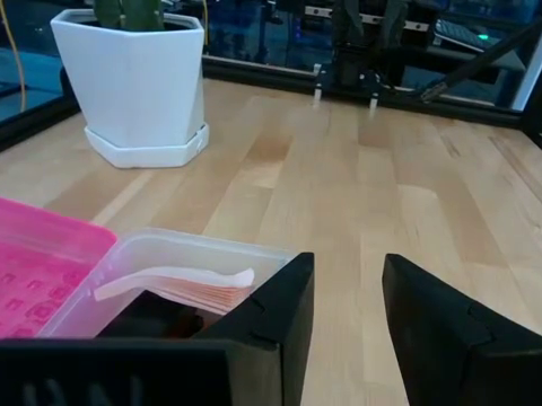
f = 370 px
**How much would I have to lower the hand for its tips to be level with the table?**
The drop is 13.0 cm.

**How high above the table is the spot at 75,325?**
It's 4.1 cm up.

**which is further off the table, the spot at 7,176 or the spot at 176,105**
The spot at 176,105 is higher.

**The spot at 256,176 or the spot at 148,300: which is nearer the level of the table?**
The spot at 256,176 is lower.

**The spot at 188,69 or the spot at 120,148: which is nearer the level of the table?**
It's the spot at 120,148.

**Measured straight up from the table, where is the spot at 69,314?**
It's 4.4 cm up.

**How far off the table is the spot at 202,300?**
It's 5.2 cm up.

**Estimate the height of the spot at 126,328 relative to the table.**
It's 4.9 cm up.

